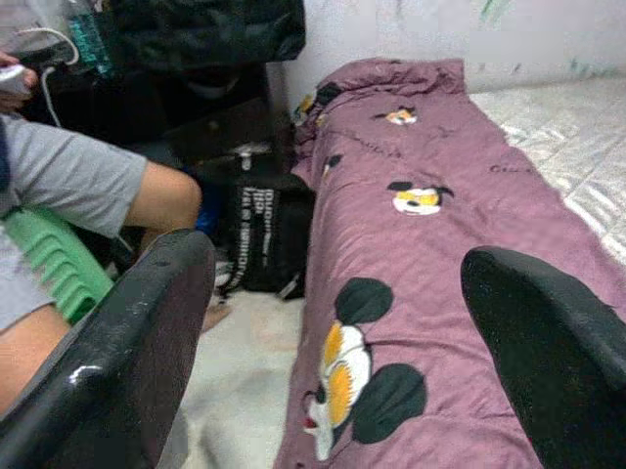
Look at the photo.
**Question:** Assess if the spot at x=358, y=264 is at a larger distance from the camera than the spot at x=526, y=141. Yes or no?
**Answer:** no

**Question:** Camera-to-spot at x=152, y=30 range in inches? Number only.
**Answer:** 37.0

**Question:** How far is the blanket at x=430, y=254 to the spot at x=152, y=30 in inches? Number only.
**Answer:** 32.4

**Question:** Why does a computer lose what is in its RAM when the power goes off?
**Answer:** Ordinary RAM needs constant power to hold its data, so the contents vanish without it.

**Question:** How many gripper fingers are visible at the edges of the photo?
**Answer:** Two

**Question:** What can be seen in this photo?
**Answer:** A bed with a pinkish-purple blanket, a person sitting on a green plastic seat, a black bag on the floor, a pale wall and two dark gripper fingers.

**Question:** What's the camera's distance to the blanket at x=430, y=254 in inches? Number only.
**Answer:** 25.8

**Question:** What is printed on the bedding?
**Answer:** Cartoon mouse faces

